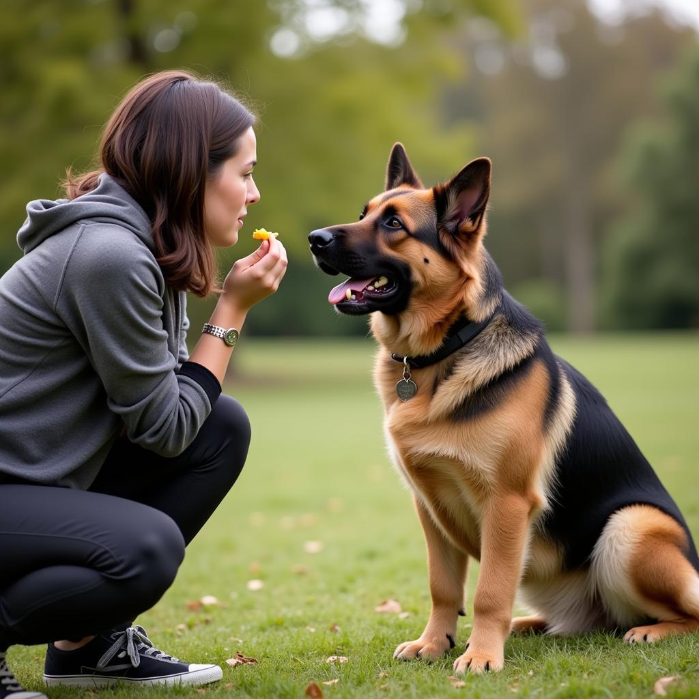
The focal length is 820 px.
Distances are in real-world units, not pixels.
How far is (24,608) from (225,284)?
1.35m

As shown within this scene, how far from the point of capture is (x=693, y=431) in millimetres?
11742

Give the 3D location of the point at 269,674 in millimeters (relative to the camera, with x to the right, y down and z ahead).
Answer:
(-311, 1260, 3184)

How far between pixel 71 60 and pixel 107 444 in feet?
59.2

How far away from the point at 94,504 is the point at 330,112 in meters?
19.0

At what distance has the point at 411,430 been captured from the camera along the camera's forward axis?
136 inches

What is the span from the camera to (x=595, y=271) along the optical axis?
45.8m

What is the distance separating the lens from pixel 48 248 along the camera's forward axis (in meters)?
2.79

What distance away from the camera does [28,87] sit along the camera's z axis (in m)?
19.9

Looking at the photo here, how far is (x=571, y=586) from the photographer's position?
3719mm

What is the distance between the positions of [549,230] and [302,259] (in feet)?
67.6

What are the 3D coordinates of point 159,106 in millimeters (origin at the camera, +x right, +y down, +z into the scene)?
(-692, -883, 2990)

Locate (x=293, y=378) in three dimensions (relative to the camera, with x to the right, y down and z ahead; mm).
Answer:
(-1613, 841, 23828)

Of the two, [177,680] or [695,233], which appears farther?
[695,233]

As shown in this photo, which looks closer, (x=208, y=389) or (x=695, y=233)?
(x=208, y=389)

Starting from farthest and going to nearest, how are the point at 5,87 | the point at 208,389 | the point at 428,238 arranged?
1. the point at 5,87
2. the point at 428,238
3. the point at 208,389

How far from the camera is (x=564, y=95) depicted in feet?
142

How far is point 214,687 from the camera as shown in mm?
3107

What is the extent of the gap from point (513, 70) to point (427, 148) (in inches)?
981

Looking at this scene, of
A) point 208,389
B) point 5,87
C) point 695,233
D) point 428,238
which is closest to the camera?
point 208,389

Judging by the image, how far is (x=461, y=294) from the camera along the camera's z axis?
3.60 meters

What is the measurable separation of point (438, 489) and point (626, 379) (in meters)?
17.0
